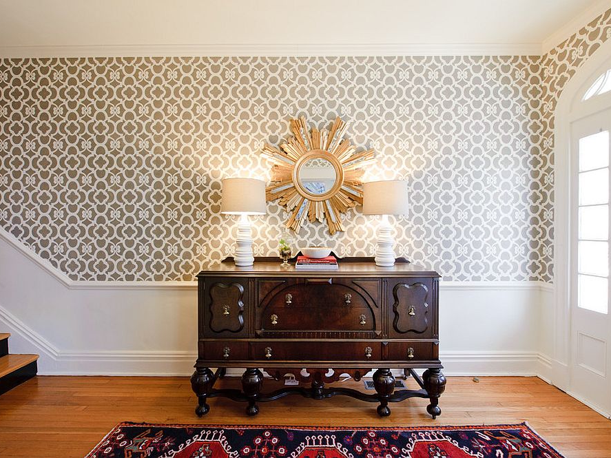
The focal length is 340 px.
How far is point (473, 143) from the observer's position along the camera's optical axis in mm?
3161

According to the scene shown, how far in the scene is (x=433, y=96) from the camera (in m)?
3.16

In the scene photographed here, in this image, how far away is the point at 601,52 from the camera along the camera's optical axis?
2.58 metres

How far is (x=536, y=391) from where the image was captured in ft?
9.52

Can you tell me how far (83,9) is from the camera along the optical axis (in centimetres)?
259

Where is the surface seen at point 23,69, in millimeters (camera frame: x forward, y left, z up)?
(3134, 2596, 1472)

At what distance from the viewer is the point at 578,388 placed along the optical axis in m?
2.80

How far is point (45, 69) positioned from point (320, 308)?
3.29 meters

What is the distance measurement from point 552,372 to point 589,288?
0.83 m

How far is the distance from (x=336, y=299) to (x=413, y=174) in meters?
1.42

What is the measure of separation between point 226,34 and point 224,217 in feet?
5.17

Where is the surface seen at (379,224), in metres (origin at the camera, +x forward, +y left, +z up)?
(3.16, -0.67, 0.04)

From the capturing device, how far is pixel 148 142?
314 centimetres

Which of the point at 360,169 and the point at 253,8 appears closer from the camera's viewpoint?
the point at 253,8

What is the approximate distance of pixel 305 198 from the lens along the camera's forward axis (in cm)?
312

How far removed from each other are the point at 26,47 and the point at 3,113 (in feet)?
2.10

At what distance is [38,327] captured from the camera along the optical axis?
10.4 feet

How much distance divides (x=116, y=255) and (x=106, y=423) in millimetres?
1389

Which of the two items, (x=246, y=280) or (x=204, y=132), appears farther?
(x=204, y=132)

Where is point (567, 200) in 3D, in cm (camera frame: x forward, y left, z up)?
(289, -217, 23)
